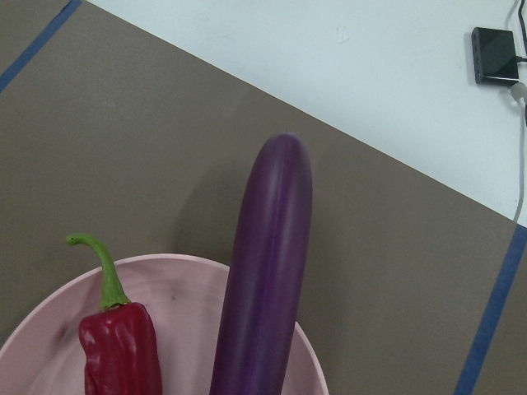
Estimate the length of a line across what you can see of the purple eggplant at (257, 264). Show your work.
Actual size ~ 3.8 cm
Endpoints: (232, 261), (303, 272)
Size in the image = sqrt((303 - 232)**2 + (272 - 261)**2) = 72 px
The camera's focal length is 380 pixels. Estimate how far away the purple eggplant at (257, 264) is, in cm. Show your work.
Depth = focal length * actual size / size in the image = 380 * 3.8 / 72 = 20.1 cm
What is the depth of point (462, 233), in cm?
27.6
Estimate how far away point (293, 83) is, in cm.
42.6
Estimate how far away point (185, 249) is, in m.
0.27
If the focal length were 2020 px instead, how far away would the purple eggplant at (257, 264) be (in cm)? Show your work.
Depth = focal length * actual size / size in the image = 2020 * 3.8 / 72 = 106.6 cm
